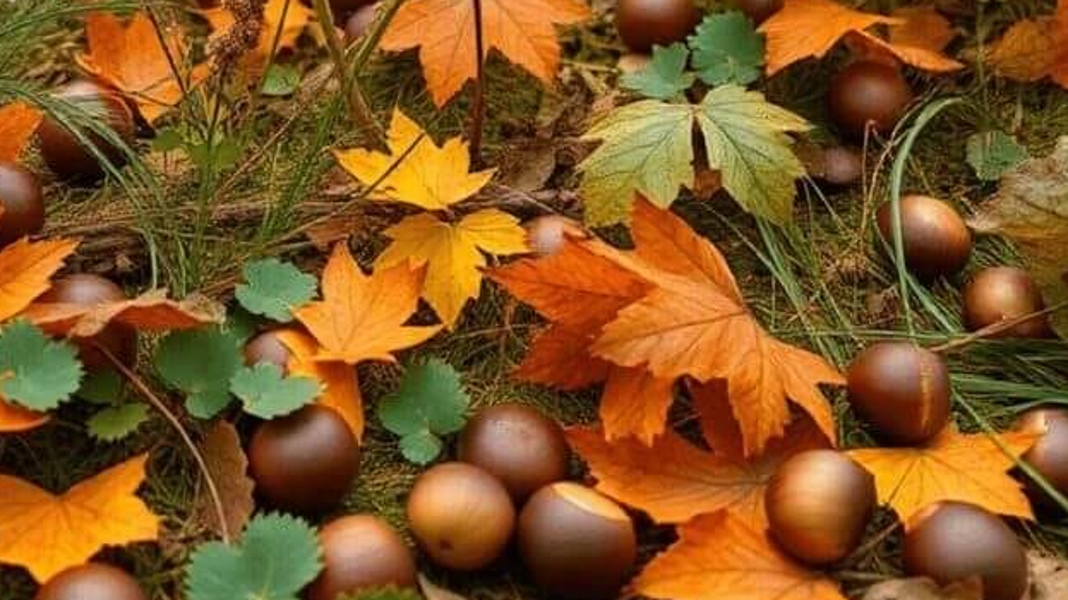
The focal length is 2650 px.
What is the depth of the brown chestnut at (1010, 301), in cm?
73.5
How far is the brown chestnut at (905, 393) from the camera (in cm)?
70.3
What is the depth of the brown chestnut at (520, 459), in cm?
70.0
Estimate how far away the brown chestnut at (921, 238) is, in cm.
75.7
